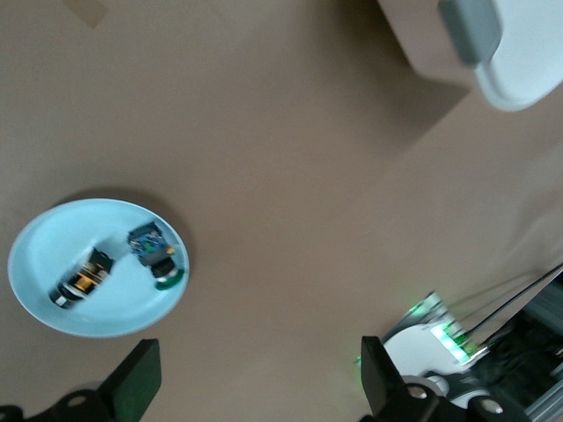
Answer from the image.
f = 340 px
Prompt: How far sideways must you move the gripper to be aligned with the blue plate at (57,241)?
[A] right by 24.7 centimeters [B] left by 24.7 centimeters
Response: [B] left by 24.7 centimeters

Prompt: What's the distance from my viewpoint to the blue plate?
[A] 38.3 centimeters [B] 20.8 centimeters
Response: [A] 38.3 centimeters

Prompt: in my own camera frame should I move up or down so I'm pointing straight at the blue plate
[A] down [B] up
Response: [B] up

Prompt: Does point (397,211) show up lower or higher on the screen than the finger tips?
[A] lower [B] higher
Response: [B] higher

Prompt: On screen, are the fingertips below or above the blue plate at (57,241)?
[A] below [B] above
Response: [A] below

